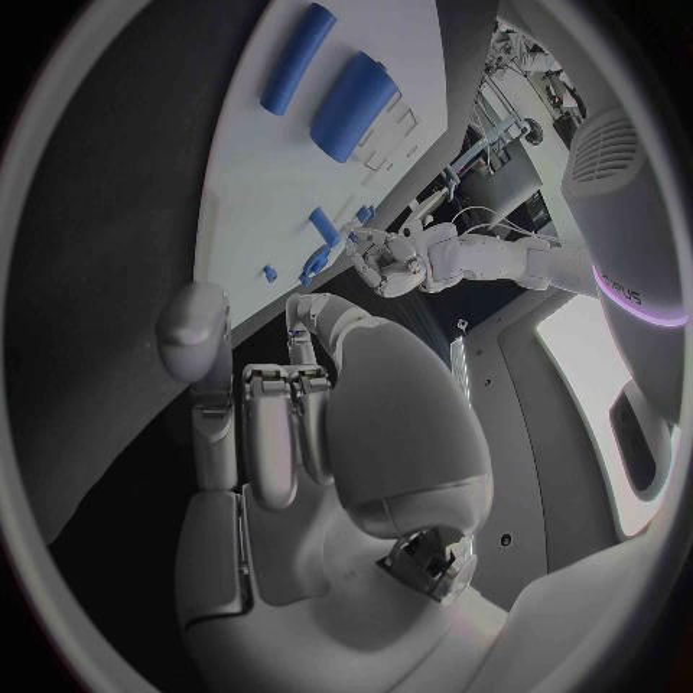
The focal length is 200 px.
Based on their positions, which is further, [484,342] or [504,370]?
[484,342]

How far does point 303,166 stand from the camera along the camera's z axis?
0.12 meters

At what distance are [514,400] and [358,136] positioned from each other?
7.967 ft

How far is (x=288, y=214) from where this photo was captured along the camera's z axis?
154mm

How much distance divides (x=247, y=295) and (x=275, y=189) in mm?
126

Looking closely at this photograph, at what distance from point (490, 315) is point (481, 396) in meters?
1.19

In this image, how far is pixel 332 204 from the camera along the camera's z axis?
0.695 ft

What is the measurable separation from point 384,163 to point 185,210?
0.23 m

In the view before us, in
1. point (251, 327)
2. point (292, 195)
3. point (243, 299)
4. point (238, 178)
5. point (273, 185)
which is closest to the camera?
point (238, 178)

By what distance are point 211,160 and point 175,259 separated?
71 mm

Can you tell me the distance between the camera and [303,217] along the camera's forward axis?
0.18 metres

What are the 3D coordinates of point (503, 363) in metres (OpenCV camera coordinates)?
(2.015, 0.178, 1.932)

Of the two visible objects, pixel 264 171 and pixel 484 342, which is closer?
pixel 264 171

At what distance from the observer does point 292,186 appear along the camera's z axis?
0.431 ft

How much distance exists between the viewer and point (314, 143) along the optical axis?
111 millimetres

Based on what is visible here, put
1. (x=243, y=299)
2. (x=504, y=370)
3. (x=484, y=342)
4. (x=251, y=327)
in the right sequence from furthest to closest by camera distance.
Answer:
(x=484, y=342), (x=504, y=370), (x=251, y=327), (x=243, y=299)

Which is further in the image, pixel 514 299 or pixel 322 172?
pixel 514 299

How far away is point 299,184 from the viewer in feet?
0.44

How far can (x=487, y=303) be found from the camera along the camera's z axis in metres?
2.50

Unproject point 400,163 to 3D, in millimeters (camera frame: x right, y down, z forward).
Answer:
(94, -230, 249)

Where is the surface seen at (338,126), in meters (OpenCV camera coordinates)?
(-0.002, -0.109, 0.092)

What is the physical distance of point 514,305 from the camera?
2122 mm

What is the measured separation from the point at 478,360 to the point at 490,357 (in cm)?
19.8
